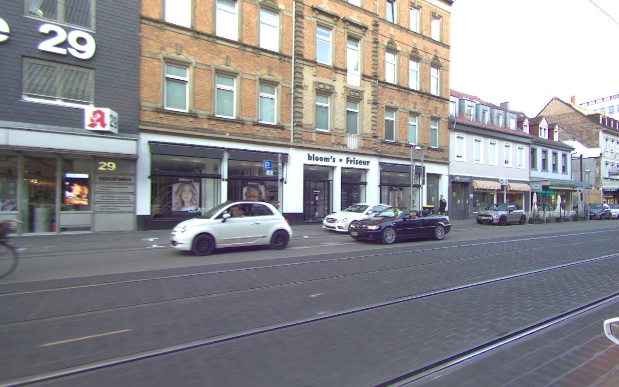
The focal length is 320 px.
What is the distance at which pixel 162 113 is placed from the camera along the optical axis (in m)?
14.3

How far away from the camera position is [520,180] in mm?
30415

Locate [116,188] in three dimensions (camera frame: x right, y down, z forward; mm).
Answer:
(-8206, -288, 13353)

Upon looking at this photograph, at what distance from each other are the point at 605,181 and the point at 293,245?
5026cm

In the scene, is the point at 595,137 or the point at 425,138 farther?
the point at 595,137

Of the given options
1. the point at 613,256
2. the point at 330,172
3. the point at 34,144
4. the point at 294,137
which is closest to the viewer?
the point at 613,256

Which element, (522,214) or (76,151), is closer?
(76,151)

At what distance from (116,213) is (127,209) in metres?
0.43

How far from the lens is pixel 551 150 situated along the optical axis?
3420 cm

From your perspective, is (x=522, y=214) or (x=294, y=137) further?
(x=522, y=214)

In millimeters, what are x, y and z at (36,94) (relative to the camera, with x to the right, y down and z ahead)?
(-10485, -3708, 12089)

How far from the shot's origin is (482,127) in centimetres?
2679

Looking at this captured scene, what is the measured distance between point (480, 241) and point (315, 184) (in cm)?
1594

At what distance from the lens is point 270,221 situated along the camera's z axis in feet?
31.7

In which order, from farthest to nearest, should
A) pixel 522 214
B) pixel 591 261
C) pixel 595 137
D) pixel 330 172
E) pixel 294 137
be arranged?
pixel 595 137 → pixel 522 214 → pixel 330 172 → pixel 294 137 → pixel 591 261

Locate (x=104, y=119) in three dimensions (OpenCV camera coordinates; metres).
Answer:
(-7.79, -2.76, 11.91)

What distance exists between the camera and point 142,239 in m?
11.5

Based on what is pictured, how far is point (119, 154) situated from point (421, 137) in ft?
62.6

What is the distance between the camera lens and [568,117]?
4305 cm

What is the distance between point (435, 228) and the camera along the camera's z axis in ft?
41.1

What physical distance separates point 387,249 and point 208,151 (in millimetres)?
10072

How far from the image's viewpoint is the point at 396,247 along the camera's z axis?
9372 mm

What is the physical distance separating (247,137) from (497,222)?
17095 mm
